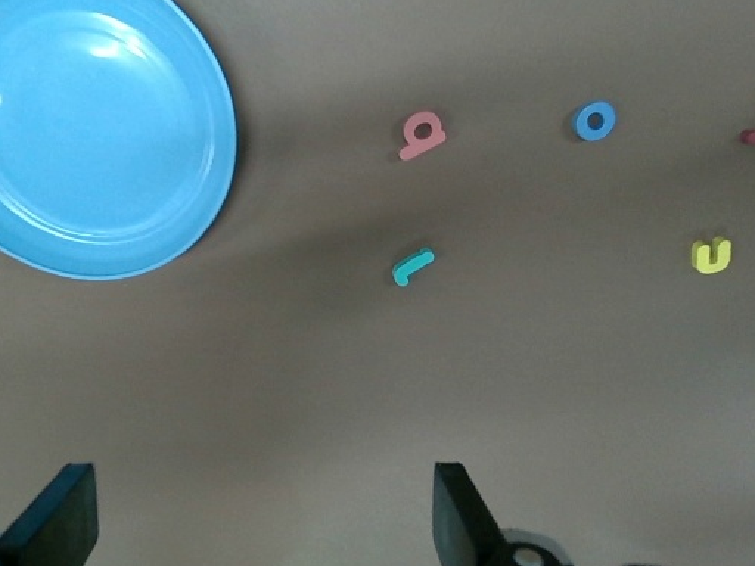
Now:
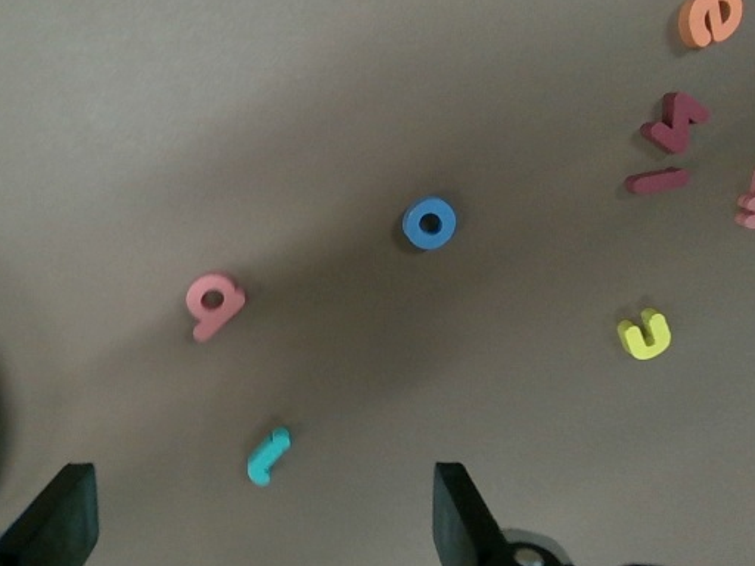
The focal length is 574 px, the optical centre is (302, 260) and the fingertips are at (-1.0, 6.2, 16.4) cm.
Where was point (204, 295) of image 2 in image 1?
[418, 126]
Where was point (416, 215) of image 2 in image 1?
[587, 112]
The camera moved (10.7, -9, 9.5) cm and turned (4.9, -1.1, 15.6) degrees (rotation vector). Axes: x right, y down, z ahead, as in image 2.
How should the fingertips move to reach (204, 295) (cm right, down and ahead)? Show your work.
In image 1: (418, 126)
Lens distortion: small
With the camera's turn undone = (418, 126) rotated by (-4.9, 1.1, -15.6) degrees = (394, 149)
Disparity in x = 394 - 204 = 190 px
Pixels from centre = 394 - 302 = 92 px
Depth = (focal length * move right - pixels from centre * move ahead) / disparity = (574 * 10.7 - 92 * 9.5) / 190 = (6141.8 - 874) / 190 = 5267.8 / 190 = 27.7 cm
Right of the camera = (x - centre x) * depth / focal length = (204 - 302) * 27.7 / 574 = -4.7 cm
Down from the camera = (y - centre y) * depth / focal length = (295 - 260) * 27.7 / 574 = 1.7 cm
Offset = (right, down, depth) - fingertips = (-4.7, 1.7, 27.7) - (-1.0, 6.2, 16.4) = (-3.7, -4.5, 11.3) cm
Between the fingers? no
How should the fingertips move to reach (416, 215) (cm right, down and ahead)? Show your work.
In image 1: (587, 112)
Lens distortion: small
With the camera's turn undone = (587, 112) rotated by (-4.9, 1.1, -15.6) degrees = (551, 91)
Disparity in x = 551 - 416 = 135 px
Pixels from centre = 551 - 302 = 249 px
Depth = (focal length * move right - pixels from centre * move ahead) / disparity = (574 * 10.7 - 249 * 9.5) / 135 = (6141.8 - 2365.5) / 135 = 3776.3 / 135 = 28.0 cm
Right of the camera = (x - centre x) * depth / focal length = (416 - 302) * 28.0 / 574 = 5.6 cm
Down from the camera = (y - centre y) * depth / focal length = (215 - 260) * 28.0 / 574 = -2.2 cm
Offset = (right, down, depth) - fingertips = (5.6, -2.2, 28.0) - (-1.0, 6.2, 16.4) = (6.6, -8.4, 11.6) cm
Between the fingers? no
